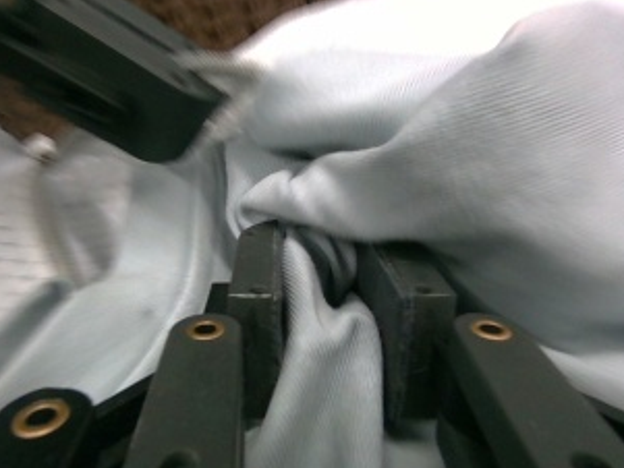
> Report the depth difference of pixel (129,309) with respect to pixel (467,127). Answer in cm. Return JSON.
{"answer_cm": 4.6}
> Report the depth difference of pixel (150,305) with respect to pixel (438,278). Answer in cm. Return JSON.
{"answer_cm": 4.0}
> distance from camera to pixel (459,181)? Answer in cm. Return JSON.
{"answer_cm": 7.8}
